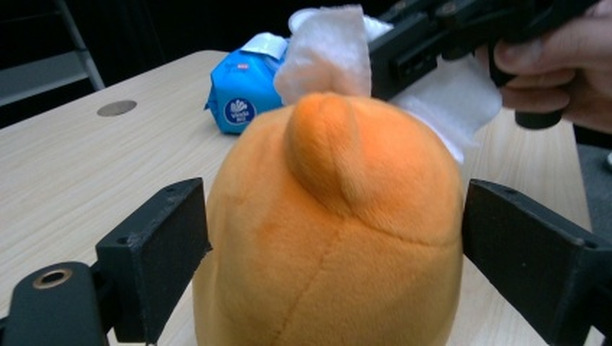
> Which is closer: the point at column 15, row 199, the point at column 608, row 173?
Should be the point at column 15, row 199.
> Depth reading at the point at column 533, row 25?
11.3 centimeters or so.
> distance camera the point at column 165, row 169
Looks like 30.1 centimeters.
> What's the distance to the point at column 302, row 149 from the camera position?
It's roughly 7.5 centimeters from the lens.
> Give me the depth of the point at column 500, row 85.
Approximately 14.5 centimeters.
